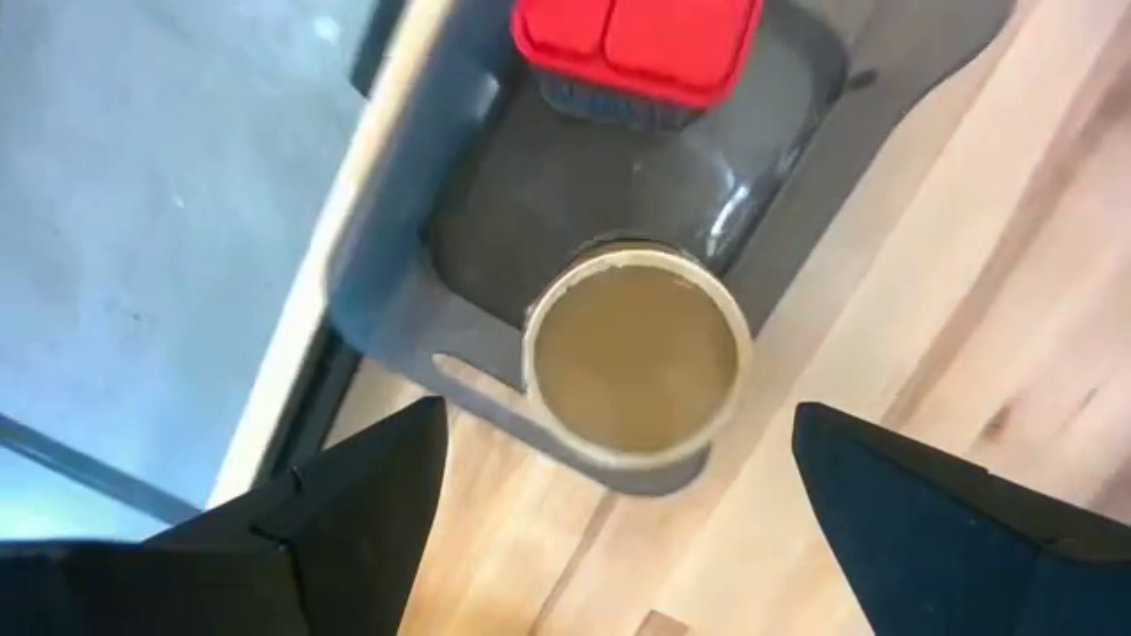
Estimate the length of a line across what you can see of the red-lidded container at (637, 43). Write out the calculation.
True size ≈ 6.0 cm
Edge pixels: (531, 65), (744, 65)
Apparent size = 744 - 531 = 213 px
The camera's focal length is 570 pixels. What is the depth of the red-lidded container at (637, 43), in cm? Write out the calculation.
Distance = focal length * true size / apparent size = 570 * 6.0 / 213 = 16.1 cm
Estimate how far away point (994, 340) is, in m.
0.255
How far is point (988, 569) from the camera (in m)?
0.064
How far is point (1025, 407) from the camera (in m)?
0.261
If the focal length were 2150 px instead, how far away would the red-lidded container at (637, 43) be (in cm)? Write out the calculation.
Distance = focal length * true size / apparent size = 2150 * 6.0 / 213 = 60.6 cm
